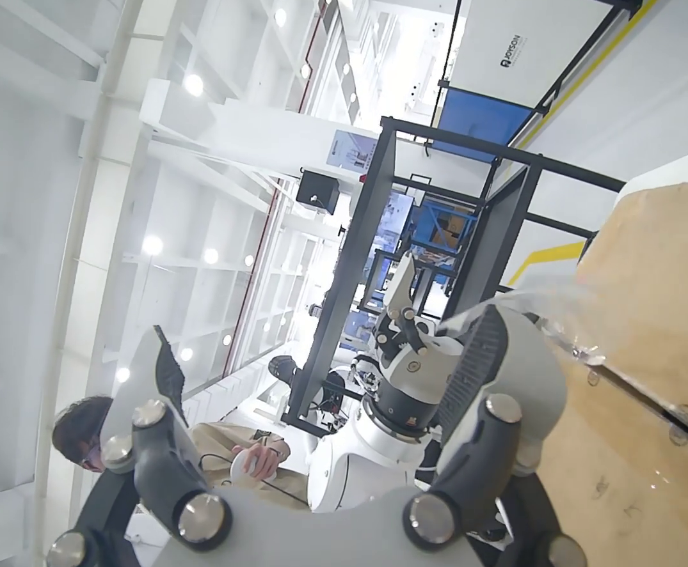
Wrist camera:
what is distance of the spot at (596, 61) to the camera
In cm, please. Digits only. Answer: 231.7
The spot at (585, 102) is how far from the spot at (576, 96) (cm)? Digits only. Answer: 27.9
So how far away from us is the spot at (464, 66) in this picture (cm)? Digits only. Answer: 301.1
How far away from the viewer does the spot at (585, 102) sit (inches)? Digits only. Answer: 89.5
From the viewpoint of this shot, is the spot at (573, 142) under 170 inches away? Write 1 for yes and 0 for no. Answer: 1
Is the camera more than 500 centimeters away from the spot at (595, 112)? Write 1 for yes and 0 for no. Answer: 0
